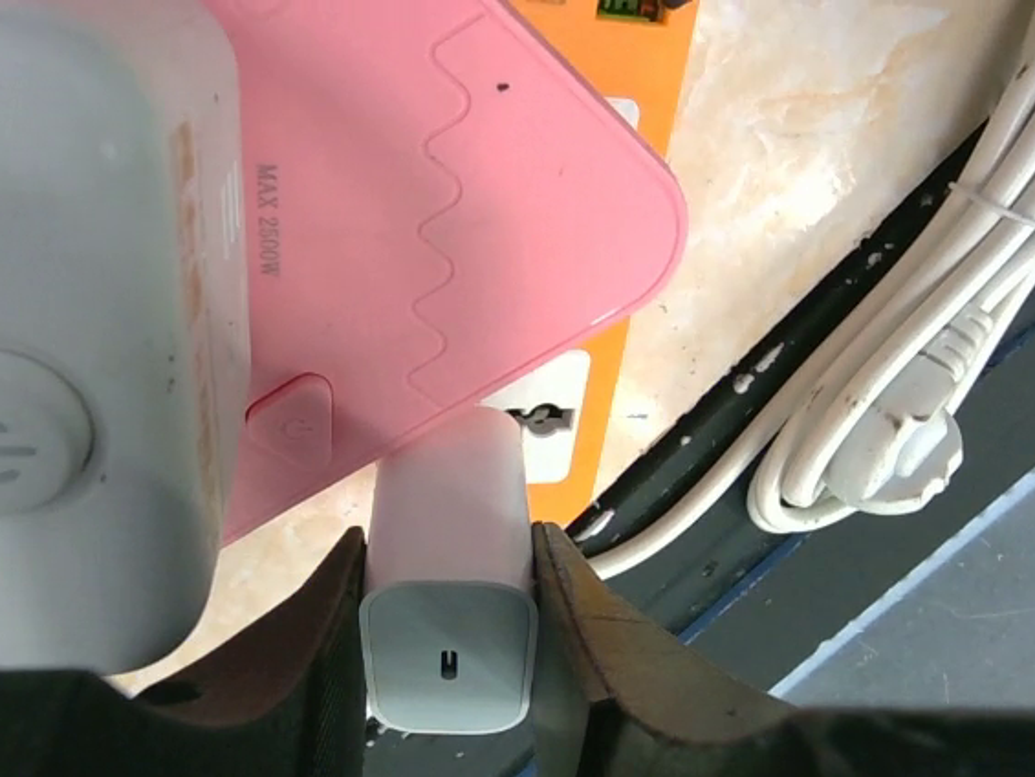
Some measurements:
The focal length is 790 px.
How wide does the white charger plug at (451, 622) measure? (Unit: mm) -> ~25 millimetres
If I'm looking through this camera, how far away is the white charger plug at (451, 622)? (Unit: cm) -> ~11.9 centimetres
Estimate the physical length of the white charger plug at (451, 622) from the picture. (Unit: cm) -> ~5.0 centimetres
